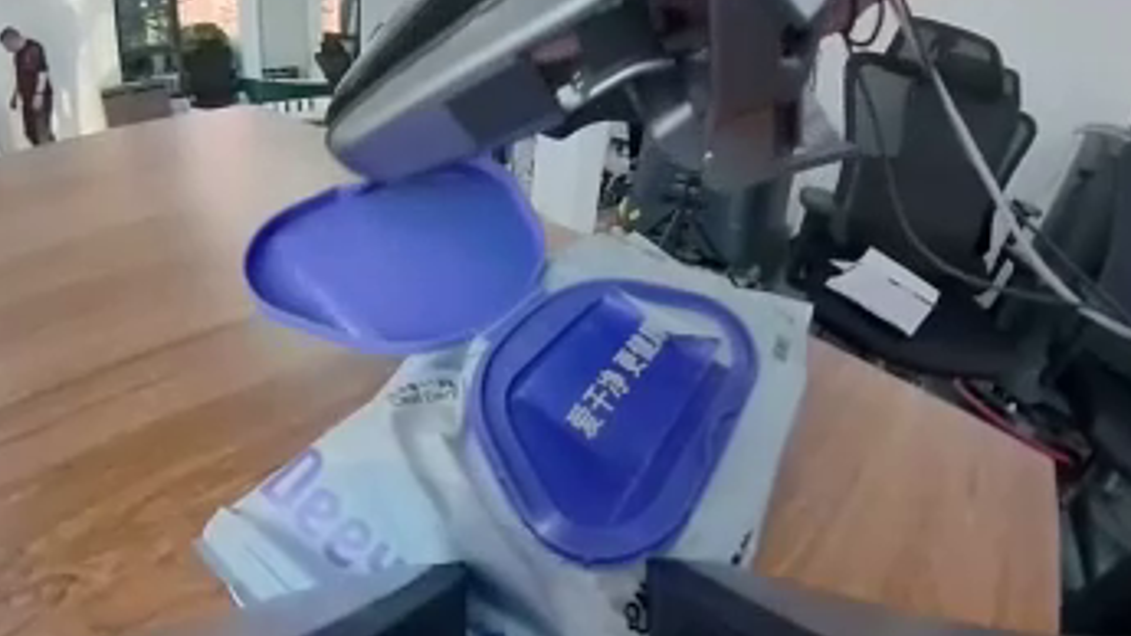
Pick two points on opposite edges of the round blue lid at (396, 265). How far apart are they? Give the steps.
Real size ≈ 10.2 cm
Edges: (254, 293), (541, 237)
Size in the image = √((541 - 254)² + (293 - 237)²) = 292 px
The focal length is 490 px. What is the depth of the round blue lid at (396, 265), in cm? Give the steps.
Depth = focal length · real size / size in the image = 490 · 10.2 / 292 = 17.1 cm
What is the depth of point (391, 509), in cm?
10.6
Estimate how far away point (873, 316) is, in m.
1.054
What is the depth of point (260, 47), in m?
4.231
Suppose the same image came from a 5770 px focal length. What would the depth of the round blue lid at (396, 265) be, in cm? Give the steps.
Depth = focal length · real size / size in the image = 5770 · 10.2 / 292 = 201.6 cm
